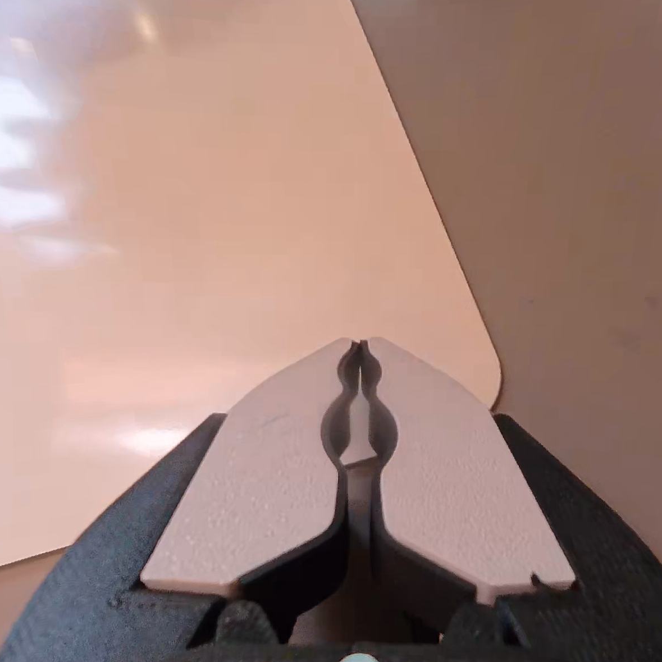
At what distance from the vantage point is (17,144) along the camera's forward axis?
0.227 meters

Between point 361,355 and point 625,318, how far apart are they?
9.8cm

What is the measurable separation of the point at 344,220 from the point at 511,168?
71 mm

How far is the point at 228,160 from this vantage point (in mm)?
205

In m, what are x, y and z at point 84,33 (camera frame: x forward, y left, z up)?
(0.253, 0.121, 0.146)

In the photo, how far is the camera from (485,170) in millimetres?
185

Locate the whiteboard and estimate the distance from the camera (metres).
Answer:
[127,207], 0.202 metres

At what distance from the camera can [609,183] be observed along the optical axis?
0.571 feet

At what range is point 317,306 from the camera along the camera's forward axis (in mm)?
170

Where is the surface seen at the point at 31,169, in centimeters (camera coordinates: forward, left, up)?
(21.9, 13.1, 6.9)

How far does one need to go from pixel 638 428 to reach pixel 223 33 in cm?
25.1

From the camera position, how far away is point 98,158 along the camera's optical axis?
0.216m

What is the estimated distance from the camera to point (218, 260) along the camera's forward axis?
0.607 ft

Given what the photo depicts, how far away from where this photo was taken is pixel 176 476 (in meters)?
0.080
